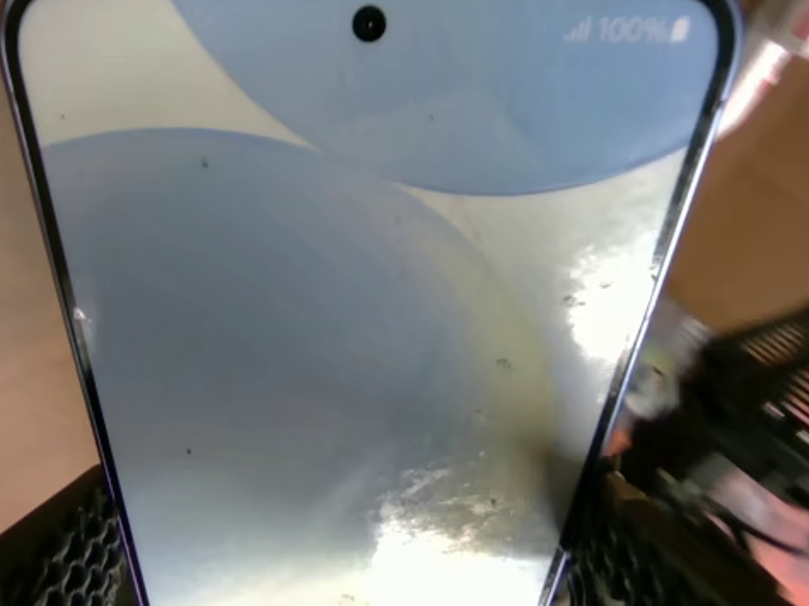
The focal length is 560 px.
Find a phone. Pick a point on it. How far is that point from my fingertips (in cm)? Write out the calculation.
Where the fingertips would meet: at (320, 495), depth ≈ 9.5 cm
Phone: at (364, 178), depth ≈ 6.2 cm
Ahead = object depth - fingertip depth = 6.2 - 9.5 = -3.3 cm
Right of the fingertips ≈ 0.5 cm
Down from the fingertips ≈ -4.7 cm
Straight-line distance = sqrt(ahead^2 + right^2 + down^2) = sqrt((-3.3)^2 + 0.5^2 + (-4.7)^2) = 5.8 cm
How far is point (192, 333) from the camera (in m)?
0.072
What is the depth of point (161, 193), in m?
0.063
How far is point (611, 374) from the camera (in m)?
0.073
